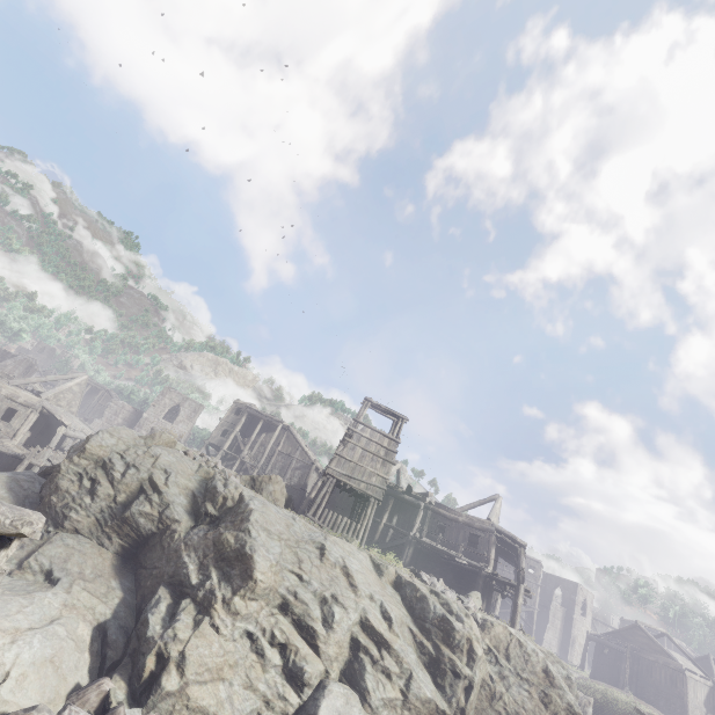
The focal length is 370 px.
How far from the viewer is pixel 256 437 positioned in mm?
43524

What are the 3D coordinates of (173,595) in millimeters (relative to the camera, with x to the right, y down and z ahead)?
(-5707, 7400, 11422)

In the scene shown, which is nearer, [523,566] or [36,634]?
[36,634]

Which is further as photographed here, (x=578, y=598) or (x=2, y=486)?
(x=578, y=598)

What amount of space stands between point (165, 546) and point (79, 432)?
71.5ft

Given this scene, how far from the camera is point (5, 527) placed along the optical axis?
5.68 meters

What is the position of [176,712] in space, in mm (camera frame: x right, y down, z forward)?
(-4346, 8553, 8876)

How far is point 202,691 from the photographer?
930cm

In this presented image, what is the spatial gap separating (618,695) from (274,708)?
125ft

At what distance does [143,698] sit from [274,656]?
3.43 m

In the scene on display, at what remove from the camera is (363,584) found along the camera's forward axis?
1361 cm

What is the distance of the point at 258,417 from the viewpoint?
42.4 meters

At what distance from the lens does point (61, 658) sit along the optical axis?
9156 mm

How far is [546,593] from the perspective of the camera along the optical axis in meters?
64.8

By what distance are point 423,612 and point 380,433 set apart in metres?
10.5

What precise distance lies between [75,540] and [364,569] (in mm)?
10439

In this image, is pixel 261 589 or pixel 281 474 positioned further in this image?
pixel 281 474

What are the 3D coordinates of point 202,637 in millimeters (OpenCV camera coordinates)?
(-4221, 7657, 10038)

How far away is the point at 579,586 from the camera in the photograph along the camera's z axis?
62.6 m

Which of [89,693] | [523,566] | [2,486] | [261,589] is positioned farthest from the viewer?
[523,566]

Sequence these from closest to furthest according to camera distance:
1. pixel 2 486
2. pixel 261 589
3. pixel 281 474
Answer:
pixel 261 589 → pixel 2 486 → pixel 281 474

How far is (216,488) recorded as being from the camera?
1433 centimetres

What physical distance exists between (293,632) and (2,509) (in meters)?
9.32
